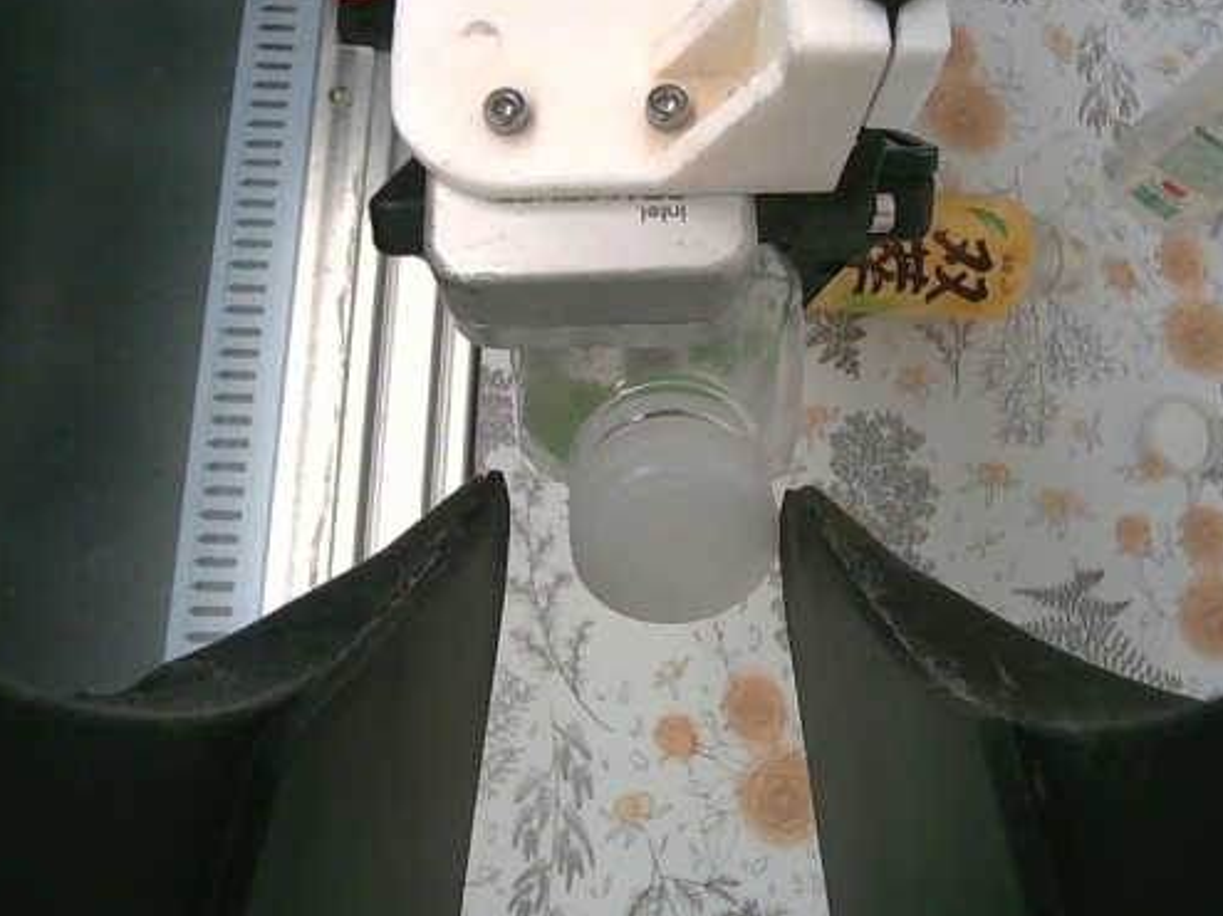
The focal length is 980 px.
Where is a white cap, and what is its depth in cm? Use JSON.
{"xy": [674, 501], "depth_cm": 14.5}
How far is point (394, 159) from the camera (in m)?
0.498
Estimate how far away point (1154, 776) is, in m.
0.045
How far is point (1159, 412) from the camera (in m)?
0.506
